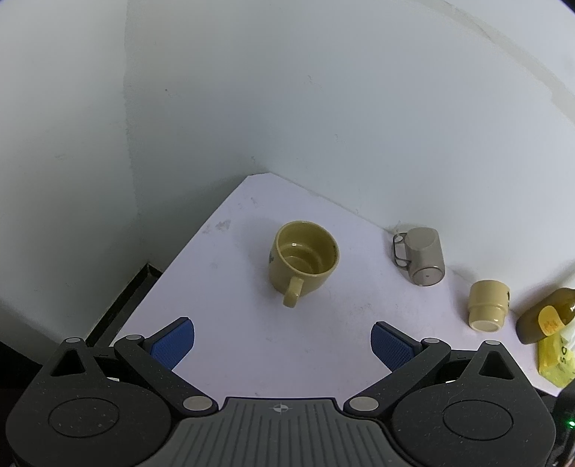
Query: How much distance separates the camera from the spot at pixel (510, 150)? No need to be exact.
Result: 0.32 m
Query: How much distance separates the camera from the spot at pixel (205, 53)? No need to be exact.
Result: 0.41 m
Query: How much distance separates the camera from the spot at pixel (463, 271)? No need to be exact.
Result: 0.50 m
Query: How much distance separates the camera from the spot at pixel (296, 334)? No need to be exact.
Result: 0.35 m
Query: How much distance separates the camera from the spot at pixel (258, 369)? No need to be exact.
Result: 0.31 m
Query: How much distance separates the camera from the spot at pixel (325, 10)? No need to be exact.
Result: 0.30 m
